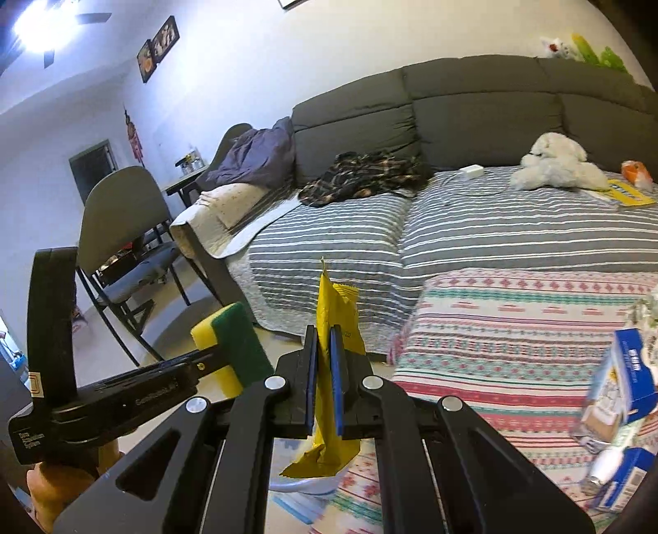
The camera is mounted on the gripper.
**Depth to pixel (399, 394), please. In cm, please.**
About 7.0 cm from the camera.

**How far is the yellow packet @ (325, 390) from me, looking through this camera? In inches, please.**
Around 4.0 in.

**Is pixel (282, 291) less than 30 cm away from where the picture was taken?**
no

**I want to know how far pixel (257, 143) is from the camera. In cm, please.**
It's about 99.4 cm away.

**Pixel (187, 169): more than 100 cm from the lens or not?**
yes

